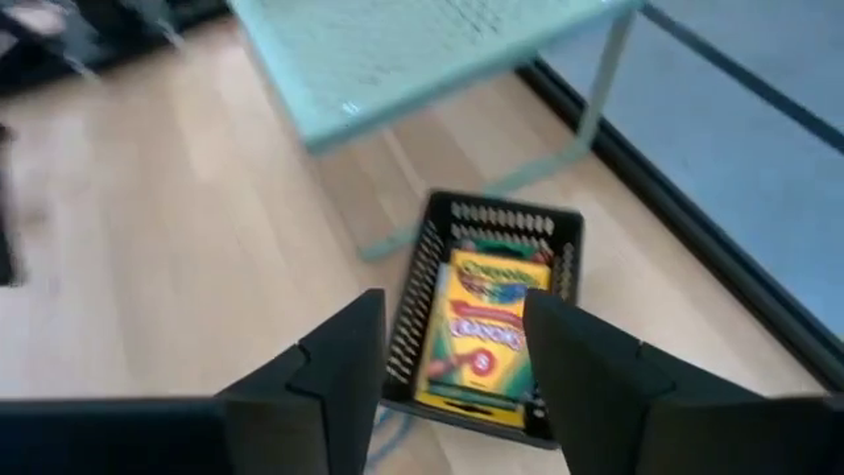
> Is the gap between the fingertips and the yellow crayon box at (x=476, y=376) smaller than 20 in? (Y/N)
Y
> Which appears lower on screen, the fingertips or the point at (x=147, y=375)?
the point at (x=147, y=375)
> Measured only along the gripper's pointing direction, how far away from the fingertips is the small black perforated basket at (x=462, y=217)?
21.6 cm
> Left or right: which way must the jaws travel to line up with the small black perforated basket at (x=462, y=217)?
right
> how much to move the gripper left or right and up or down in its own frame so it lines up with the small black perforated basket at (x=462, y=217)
2.1 cm right, then 4.6 cm down
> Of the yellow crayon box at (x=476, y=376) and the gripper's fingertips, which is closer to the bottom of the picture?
the yellow crayon box at (x=476, y=376)
